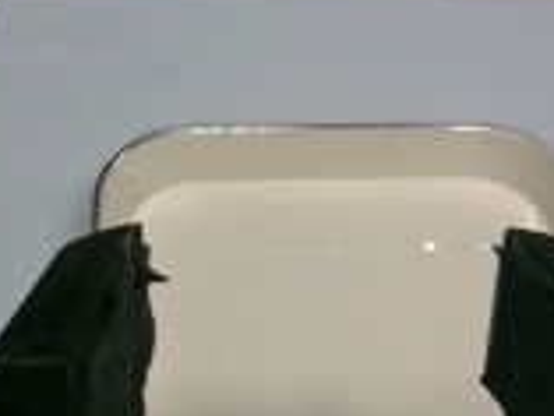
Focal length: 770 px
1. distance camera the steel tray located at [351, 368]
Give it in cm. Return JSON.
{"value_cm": 20.7}
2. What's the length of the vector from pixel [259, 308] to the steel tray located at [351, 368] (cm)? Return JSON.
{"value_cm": 3.1}
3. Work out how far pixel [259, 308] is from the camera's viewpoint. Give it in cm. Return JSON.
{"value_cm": 21.9}
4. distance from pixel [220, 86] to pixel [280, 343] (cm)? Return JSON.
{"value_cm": 11.6}
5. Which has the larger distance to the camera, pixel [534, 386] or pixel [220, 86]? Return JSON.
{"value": "pixel [220, 86]"}
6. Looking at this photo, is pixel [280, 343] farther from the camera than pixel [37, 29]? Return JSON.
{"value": false}
